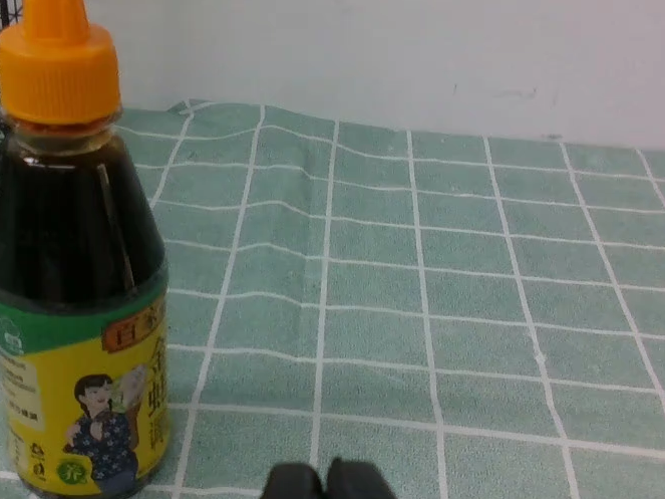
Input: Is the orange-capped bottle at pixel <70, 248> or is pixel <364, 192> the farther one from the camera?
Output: Pixel <364, 192>
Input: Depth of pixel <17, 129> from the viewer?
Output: 24.5 centimeters
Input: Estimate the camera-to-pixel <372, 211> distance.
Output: 50.3 centimeters
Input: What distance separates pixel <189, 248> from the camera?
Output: 45.2 centimeters
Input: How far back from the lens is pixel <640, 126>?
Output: 59.3 centimeters
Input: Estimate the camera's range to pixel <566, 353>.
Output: 40.8 centimeters
